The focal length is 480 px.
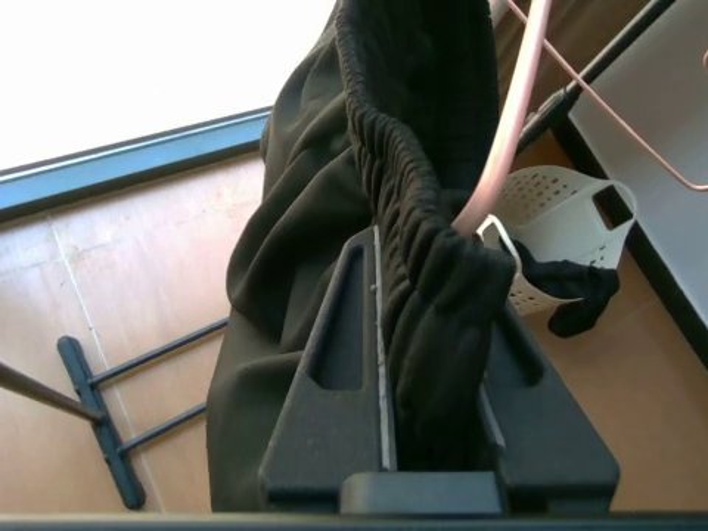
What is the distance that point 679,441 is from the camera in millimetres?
1437

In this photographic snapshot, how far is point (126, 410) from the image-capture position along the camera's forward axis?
3.754ft

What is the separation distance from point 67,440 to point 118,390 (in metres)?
0.144

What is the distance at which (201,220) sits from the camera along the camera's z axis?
1.356 meters

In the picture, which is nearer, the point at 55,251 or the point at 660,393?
the point at 55,251

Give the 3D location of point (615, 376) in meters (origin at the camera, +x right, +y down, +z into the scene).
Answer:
(0.829, 0.353, 1.476)

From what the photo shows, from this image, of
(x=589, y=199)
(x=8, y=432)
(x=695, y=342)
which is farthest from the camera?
(x=695, y=342)

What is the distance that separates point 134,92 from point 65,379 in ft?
2.413

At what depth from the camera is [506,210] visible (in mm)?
1407

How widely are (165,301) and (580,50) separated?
126.8 centimetres

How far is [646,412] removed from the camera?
1.452 meters

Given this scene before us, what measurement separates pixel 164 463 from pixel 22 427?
0.317 meters

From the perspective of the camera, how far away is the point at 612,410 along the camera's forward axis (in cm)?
142.4

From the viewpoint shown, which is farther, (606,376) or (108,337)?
(606,376)

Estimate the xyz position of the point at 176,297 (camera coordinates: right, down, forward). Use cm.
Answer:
(-46.0, 8.2, 126.1)

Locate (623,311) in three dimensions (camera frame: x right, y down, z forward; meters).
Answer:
(0.916, 0.158, 1.587)

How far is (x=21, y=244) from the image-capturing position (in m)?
1.219

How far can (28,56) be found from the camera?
1.021 meters

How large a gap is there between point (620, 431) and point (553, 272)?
21.99 inches

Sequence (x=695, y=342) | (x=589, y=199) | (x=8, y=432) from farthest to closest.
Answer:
(x=695, y=342), (x=589, y=199), (x=8, y=432)

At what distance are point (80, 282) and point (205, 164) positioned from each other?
0.464 m

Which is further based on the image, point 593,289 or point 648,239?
point 648,239

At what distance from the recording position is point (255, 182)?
1439mm
